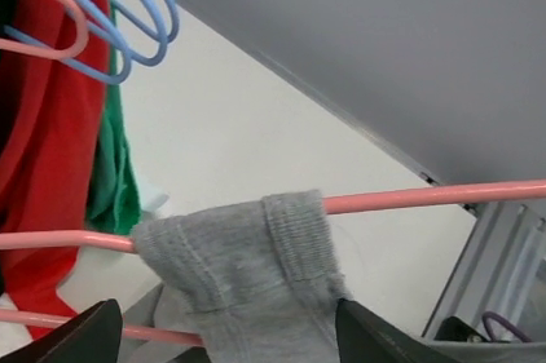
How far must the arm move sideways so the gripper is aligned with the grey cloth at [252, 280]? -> 0.3 inches to the right
